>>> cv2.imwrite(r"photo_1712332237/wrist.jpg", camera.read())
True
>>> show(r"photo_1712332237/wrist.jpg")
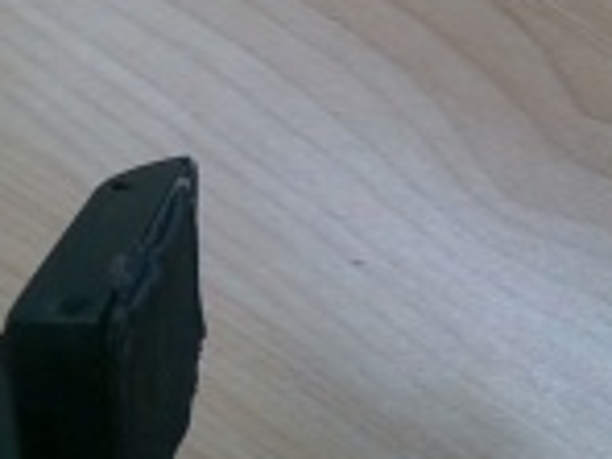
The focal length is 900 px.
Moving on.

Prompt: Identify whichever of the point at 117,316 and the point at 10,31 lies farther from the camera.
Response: point at 10,31

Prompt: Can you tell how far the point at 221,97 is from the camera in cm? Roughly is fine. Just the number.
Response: 19

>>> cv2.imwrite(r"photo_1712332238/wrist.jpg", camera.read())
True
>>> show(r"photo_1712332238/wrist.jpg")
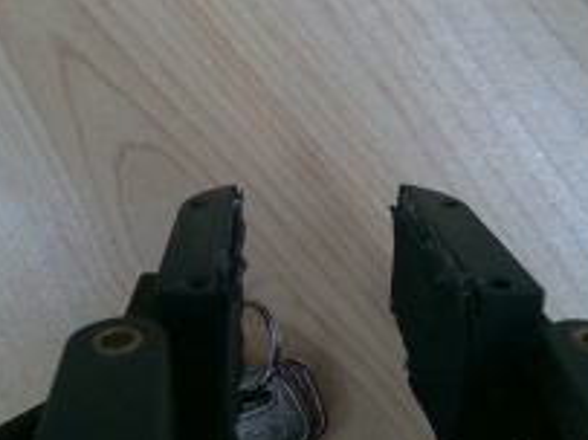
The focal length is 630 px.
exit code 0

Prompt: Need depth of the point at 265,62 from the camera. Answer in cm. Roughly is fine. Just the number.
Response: 14

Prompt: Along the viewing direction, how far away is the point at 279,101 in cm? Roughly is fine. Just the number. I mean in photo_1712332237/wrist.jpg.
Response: 19

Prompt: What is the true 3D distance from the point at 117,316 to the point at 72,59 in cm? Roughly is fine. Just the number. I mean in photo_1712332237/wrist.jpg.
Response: 14

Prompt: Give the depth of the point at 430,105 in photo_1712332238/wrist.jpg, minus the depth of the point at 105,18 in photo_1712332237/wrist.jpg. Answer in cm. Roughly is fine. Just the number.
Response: -6

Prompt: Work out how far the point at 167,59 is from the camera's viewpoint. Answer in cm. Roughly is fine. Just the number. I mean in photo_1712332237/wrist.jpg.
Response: 20

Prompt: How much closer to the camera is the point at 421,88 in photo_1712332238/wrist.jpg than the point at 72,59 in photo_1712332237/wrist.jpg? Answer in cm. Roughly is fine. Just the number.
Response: 6

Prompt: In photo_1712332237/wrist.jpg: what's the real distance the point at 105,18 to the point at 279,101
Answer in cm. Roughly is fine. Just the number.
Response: 5

